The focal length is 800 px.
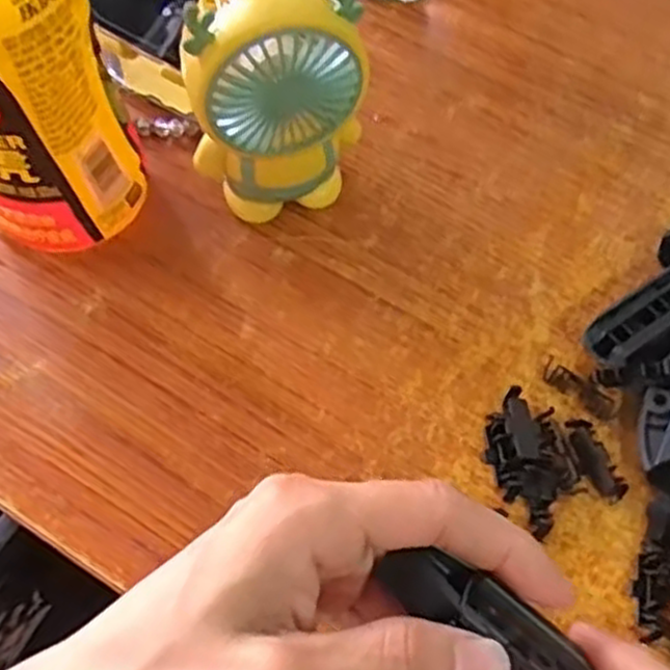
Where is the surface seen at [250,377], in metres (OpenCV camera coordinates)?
(-0.034, 0.018, 0.330)

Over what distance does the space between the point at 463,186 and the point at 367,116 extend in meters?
0.06

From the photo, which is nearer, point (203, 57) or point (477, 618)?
point (477, 618)

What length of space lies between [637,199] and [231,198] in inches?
7.48

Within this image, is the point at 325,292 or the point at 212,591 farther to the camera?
the point at 325,292

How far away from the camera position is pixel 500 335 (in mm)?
340

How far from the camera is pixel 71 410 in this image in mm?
324

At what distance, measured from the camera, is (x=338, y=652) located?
0.17 meters

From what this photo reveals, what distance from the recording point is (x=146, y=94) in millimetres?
399

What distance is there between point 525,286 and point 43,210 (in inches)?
8.10

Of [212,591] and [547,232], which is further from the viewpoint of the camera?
[547,232]

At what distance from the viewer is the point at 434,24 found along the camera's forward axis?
44.1 cm

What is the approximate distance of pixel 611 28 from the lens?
17.21 inches

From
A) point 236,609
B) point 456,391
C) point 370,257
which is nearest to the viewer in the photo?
point 236,609

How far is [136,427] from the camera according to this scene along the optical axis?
1.047 ft

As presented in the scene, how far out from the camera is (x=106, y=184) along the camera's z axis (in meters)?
0.34

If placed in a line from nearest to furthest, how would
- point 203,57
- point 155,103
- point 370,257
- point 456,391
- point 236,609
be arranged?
1. point 236,609
2. point 203,57
3. point 456,391
4. point 370,257
5. point 155,103

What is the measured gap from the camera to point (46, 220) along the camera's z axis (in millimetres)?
341

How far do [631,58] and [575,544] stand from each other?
26.8cm

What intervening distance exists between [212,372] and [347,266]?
7.7 cm

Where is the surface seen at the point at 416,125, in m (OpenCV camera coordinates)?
(0.040, -0.104, 0.401)

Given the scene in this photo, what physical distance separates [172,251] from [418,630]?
230 millimetres

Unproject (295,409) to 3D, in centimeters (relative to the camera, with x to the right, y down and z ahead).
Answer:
(-1.6, 3.0, 32.4)
